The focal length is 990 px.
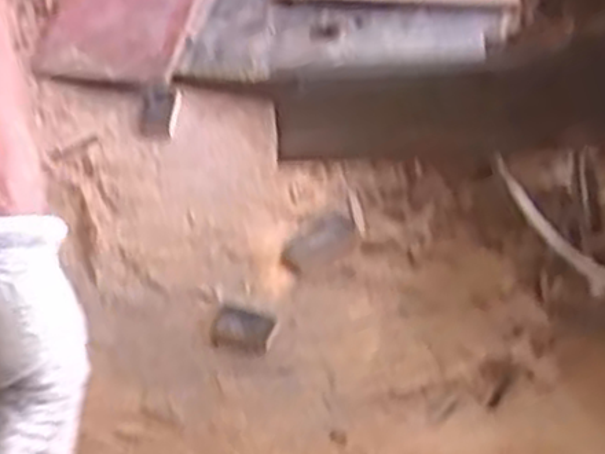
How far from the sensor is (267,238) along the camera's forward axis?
1.488 m

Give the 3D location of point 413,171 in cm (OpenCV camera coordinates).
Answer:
(16.8, -8.2, 150.1)

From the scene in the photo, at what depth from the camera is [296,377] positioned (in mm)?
1311

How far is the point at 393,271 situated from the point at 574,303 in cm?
26.2

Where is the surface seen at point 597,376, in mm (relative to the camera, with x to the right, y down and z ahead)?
(370, 186, 1204)

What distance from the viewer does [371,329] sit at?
136.1 cm

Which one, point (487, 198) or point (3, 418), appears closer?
point (3, 418)

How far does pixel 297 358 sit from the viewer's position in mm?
1341

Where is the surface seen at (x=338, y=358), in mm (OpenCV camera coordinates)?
(50, 180, 1340)

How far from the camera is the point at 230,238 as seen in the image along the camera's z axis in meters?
1.489

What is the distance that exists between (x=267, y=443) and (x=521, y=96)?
2.388 ft

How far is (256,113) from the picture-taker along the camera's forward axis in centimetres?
161.7

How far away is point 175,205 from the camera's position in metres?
1.535

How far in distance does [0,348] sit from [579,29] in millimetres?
426

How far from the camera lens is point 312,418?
1.277 m

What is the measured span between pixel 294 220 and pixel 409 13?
398 millimetres

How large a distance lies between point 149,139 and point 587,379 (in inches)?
31.58

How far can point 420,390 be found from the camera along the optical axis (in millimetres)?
1292

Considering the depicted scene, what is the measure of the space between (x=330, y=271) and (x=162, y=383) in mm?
288
